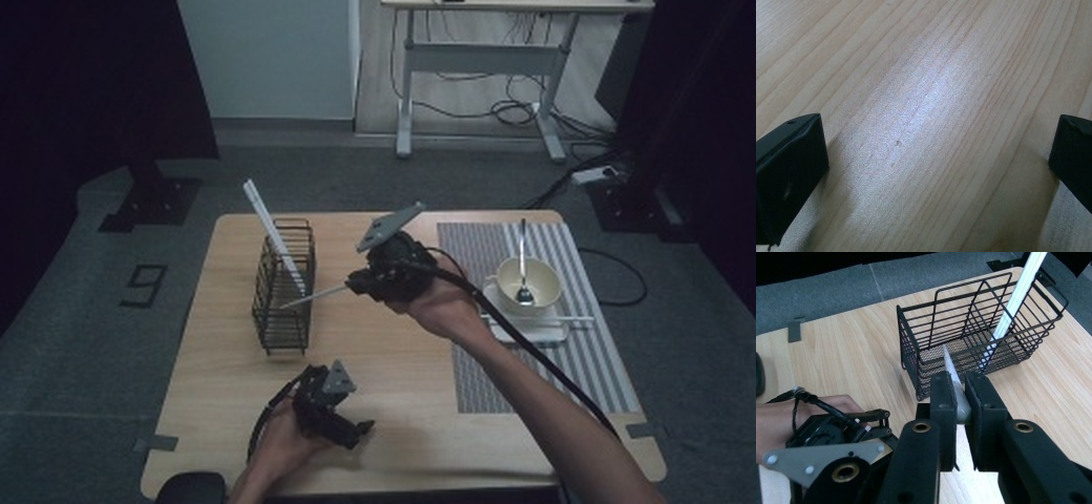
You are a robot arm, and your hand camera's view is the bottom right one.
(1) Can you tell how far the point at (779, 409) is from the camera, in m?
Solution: 0.246 m
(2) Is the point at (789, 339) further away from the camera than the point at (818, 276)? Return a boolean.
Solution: false
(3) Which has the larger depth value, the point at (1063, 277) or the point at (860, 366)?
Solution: the point at (1063, 277)
